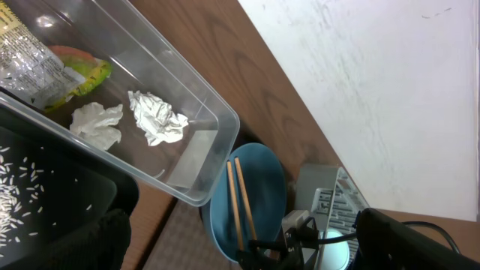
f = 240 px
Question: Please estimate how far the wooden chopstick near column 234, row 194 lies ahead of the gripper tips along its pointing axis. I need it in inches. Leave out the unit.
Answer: 10.4

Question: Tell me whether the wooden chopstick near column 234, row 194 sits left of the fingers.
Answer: yes

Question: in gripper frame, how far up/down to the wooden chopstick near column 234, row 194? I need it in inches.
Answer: 8.1 down

